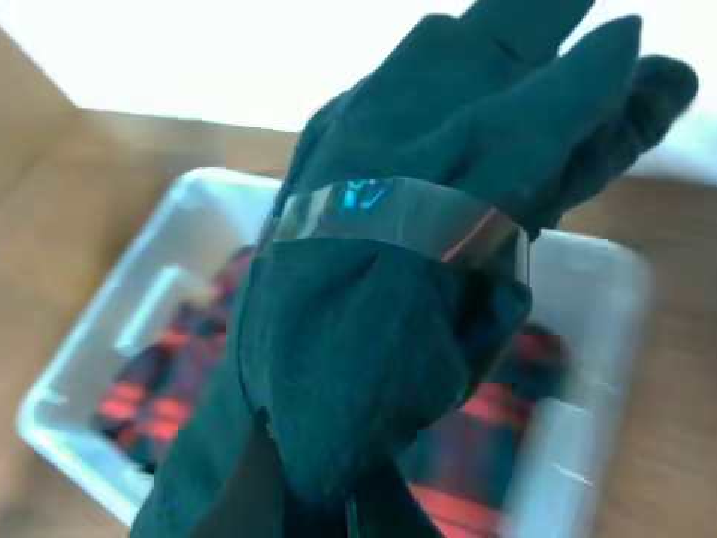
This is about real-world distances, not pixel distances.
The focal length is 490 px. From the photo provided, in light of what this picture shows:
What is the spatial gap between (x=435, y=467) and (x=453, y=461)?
0.44 inches

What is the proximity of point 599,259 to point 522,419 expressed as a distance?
4.22 inches

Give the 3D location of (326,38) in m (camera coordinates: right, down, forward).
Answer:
(-0.033, -0.231, 0.482)

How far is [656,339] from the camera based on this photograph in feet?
1.292

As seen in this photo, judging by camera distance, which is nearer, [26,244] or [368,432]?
[368,432]

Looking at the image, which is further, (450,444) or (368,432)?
(450,444)

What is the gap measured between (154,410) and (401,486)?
35.4 centimetres

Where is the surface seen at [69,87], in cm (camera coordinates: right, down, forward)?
(-53.0, -33.4, 83.9)

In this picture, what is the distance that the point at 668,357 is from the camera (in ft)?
1.264

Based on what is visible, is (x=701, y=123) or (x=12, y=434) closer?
(x=701, y=123)

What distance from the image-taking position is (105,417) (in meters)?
0.394

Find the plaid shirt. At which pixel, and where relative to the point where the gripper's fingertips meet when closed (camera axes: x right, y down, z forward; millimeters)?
[165, 380], offset (-148, 56, 285)

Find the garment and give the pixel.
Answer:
[411,301]

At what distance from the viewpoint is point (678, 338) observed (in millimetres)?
390

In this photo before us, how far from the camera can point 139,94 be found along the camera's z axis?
2.474 feet

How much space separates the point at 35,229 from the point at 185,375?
0.562m

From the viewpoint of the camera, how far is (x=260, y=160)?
647 millimetres

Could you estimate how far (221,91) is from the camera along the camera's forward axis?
2.111 feet

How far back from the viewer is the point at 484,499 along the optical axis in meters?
0.282
